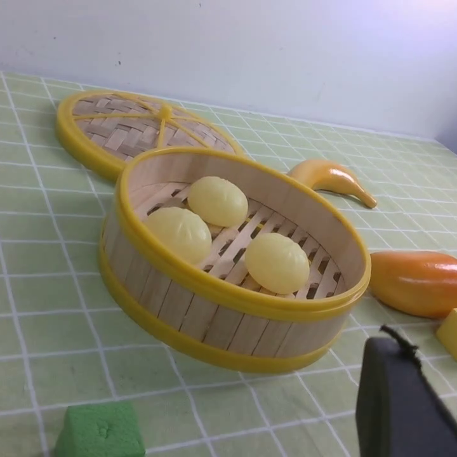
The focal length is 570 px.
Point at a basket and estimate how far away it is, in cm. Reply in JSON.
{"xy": [210, 289], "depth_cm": 37.3}
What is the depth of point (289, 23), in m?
0.830
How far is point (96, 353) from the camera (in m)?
0.372
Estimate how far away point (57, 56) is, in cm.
71.2
